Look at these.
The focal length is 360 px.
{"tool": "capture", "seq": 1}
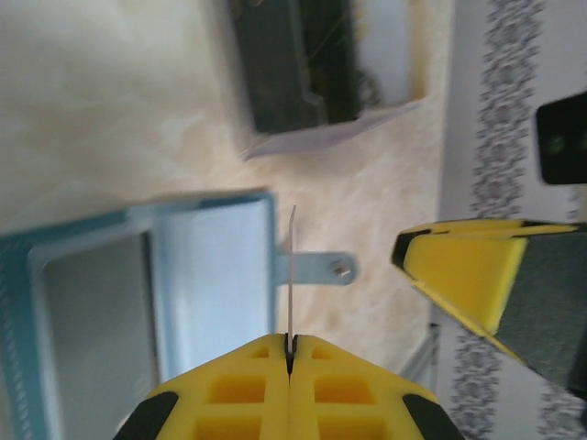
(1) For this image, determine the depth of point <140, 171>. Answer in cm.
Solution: 15.4
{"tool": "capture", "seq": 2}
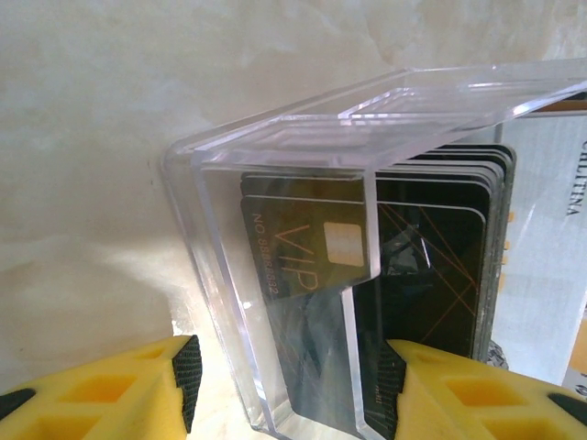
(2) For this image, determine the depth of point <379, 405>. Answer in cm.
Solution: 9.2
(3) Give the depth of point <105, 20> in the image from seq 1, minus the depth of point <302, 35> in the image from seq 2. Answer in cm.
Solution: 3.8
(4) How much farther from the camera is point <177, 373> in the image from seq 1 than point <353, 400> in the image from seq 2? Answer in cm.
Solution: 8.2
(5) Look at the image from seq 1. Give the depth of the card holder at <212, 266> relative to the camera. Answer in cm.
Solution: 19.1
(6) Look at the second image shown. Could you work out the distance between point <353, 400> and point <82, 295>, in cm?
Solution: 7.0
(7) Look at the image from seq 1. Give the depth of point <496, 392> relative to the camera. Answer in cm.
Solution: 60.7
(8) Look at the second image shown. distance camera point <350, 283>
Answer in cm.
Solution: 7.4
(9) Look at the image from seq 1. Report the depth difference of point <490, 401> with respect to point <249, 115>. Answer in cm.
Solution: 41.0
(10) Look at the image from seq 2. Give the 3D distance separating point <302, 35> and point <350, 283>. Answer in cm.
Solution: 6.8
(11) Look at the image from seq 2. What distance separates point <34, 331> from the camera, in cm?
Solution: 7.6
